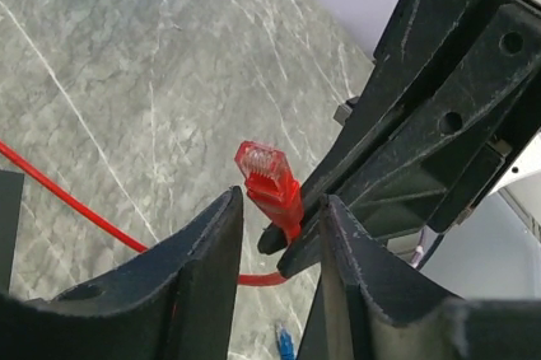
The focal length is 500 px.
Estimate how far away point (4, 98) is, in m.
0.373
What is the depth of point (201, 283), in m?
0.087
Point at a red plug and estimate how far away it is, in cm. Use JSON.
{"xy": [271, 186], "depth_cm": 13.8}
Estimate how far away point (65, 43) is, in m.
0.426
